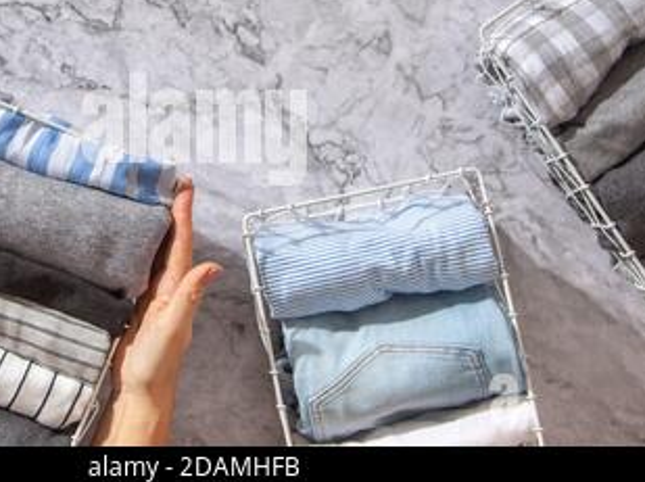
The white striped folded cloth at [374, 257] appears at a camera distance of 1.31 meters.
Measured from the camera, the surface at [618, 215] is 1.31 meters away.
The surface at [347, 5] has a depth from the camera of 1.45 meters.
